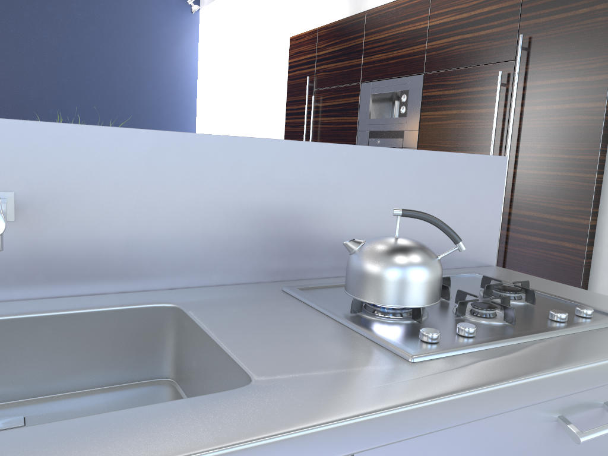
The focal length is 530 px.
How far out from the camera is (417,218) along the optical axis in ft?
3.91

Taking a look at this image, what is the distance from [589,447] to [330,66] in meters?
4.37

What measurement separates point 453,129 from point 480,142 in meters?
0.27

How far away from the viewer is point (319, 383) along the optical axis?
828 millimetres

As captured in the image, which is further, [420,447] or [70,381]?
[70,381]

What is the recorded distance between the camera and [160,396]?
1.15m

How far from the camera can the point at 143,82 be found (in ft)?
23.9

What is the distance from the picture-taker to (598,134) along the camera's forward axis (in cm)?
272

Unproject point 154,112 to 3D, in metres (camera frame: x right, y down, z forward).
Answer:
(-2.11, -1.63, 7.42)

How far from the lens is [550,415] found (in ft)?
3.26

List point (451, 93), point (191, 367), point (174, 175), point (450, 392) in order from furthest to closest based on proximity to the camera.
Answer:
point (451, 93) > point (174, 175) > point (191, 367) > point (450, 392)

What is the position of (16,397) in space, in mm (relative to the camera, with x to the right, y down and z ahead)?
(-592, 350, 1087)

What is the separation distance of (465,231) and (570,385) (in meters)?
0.88

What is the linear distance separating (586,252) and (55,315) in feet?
8.67

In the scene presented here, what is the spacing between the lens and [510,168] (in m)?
3.20

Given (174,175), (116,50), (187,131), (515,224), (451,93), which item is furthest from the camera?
(187,131)

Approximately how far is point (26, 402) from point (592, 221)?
2727 millimetres

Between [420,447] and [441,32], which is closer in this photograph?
[420,447]

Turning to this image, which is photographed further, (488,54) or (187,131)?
(187,131)

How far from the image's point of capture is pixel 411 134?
3986mm

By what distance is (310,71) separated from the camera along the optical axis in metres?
5.28

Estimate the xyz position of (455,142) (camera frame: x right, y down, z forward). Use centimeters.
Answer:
(103, -59, 360)

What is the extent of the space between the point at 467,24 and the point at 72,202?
309 cm
